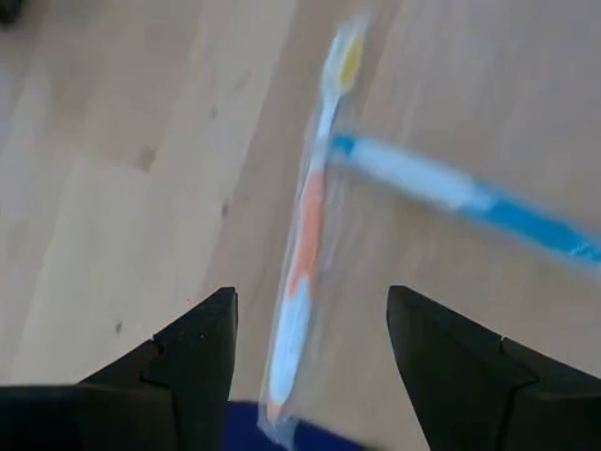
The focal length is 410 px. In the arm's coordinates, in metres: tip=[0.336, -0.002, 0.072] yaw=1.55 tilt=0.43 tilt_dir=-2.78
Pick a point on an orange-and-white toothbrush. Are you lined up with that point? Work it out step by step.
Orange-and-white toothbrush: pixel (299, 262)
Spot straight below the gripper: (324, 278)
Gap right in the picture ≈ -0.011 m
Gap up in the picture ≈ 0.008 m
Picture right, in the arm's axes = (cos(yaw), sin(yaw)) = (cos(1.55), sin(1.55)) = (0.021, 1.000)
Picture up, in the arm's axes = (-sin(yaw), cos(yaw)) = (-1.000, 0.021)
Move = gap right * picture right + gap up * picture up = -0.011 * (0.021, 1.000) + 0.008 * (-1.000, 0.021) = (-0.008, -0.011) m
Goal = tip + move = (0.336, -0.002) + (-0.008, -0.011) = (0.328, -0.013) m
Length of the move = sqrt((-0.008)^2 + (-0.011)^2) = 0.014 m
Lined up (within 0.02 m)? 0.014 < 0.02, so yes
